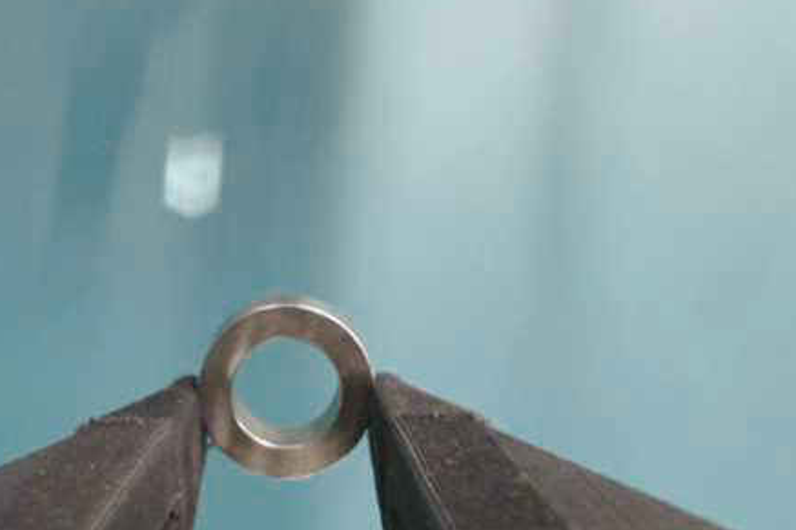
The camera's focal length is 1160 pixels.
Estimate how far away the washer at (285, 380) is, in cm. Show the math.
Real span ≈ 2.5 cm
Opposite edges: (285, 299), (285, 478)
Span in pixels = 478 − 299 = 179 px
Distance from the camera = focal length × real span ÷ span in pixels = 1160 × 2.5 ÷ 179 = 16.2 cm
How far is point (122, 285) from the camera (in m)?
0.241
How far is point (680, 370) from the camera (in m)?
0.257
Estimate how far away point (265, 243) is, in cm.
24.8
